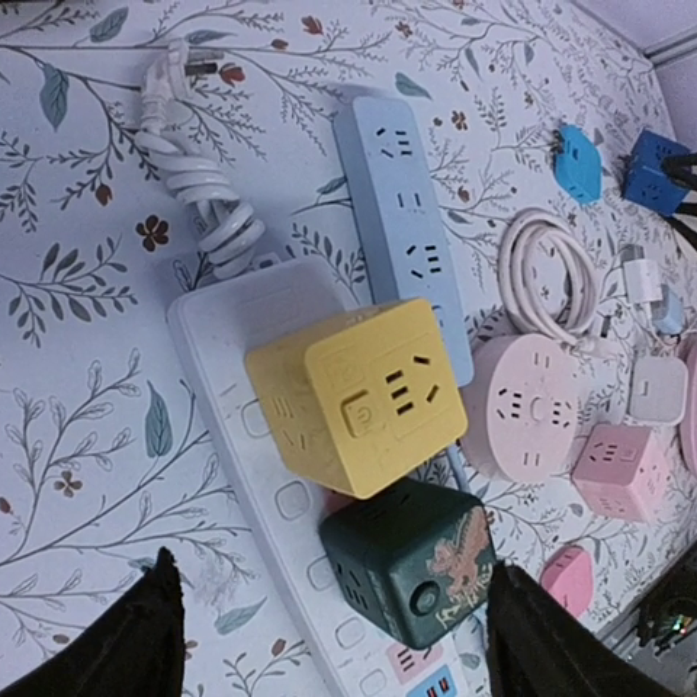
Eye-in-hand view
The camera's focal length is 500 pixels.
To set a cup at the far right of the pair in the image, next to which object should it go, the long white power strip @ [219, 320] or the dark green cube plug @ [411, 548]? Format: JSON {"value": "the dark green cube plug"}
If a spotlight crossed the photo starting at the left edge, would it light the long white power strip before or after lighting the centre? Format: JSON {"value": "before"}
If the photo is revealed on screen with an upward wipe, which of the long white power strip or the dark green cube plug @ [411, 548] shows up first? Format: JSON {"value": "the dark green cube plug"}
